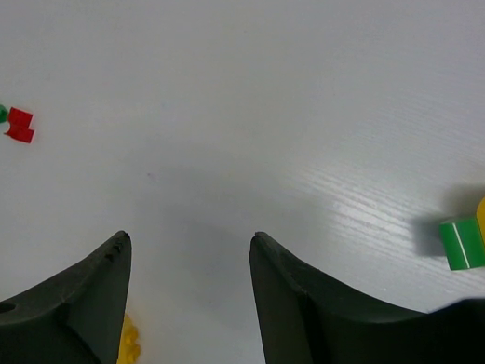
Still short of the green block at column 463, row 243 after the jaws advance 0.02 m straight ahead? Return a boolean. true
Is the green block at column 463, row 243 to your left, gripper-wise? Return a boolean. false
